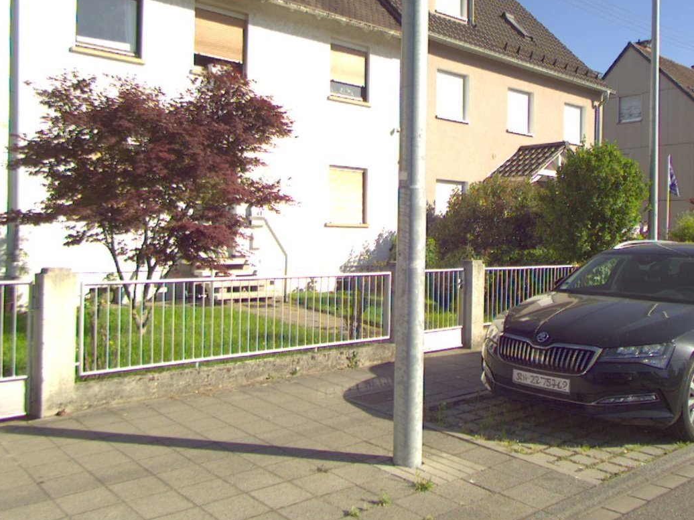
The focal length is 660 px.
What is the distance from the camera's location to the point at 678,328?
16.3 feet

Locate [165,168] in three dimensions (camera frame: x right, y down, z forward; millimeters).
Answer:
(-2008, -976, 7378)

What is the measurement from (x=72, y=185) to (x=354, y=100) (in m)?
8.27

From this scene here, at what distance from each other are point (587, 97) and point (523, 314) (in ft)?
57.5

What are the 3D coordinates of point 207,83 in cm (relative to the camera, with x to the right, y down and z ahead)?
(-175, -213, 829)

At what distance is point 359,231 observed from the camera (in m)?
15.4

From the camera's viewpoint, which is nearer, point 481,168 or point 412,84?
point 412,84

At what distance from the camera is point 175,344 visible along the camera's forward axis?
7.58m

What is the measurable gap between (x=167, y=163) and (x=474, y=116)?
1149 centimetres

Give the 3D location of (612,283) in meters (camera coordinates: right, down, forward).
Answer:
(2.47, 0.21, 6.17)

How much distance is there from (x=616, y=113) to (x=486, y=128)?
18.1 m

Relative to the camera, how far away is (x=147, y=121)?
28.2 ft

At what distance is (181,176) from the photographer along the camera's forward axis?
297 inches

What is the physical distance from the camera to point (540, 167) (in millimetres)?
17067

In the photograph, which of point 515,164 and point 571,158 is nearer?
point 571,158

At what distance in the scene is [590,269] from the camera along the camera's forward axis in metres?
6.76

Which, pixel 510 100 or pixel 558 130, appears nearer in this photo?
pixel 510 100

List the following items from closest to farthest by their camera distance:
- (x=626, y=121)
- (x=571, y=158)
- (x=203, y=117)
(x=203, y=117)
(x=571, y=158)
(x=626, y=121)

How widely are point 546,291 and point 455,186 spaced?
10854mm

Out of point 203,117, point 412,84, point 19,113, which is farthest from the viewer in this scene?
point 19,113

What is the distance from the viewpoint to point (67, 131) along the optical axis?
8.50 metres

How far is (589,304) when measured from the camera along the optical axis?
18.1 ft

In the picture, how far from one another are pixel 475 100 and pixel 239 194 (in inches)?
432
